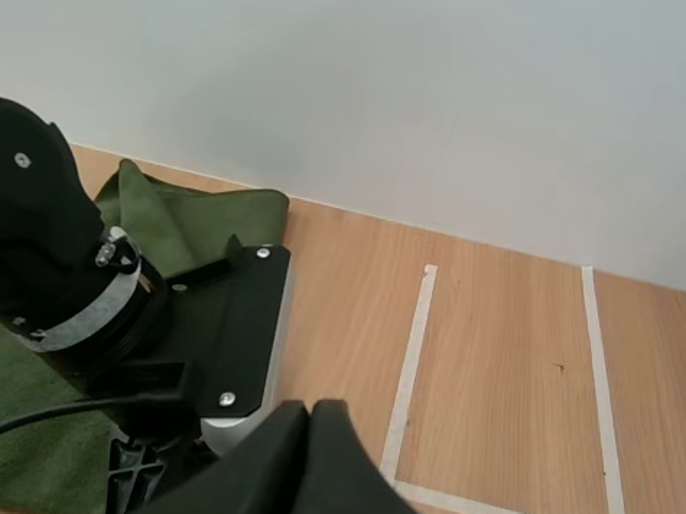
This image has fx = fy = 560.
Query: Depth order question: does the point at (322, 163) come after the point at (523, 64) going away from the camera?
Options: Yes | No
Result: Yes
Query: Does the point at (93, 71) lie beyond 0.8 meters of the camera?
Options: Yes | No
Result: No
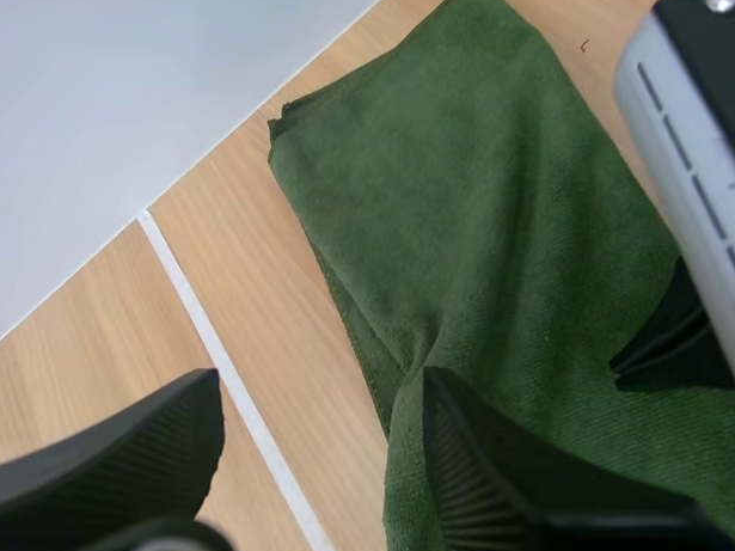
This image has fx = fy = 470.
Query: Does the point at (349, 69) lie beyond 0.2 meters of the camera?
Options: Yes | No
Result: Yes
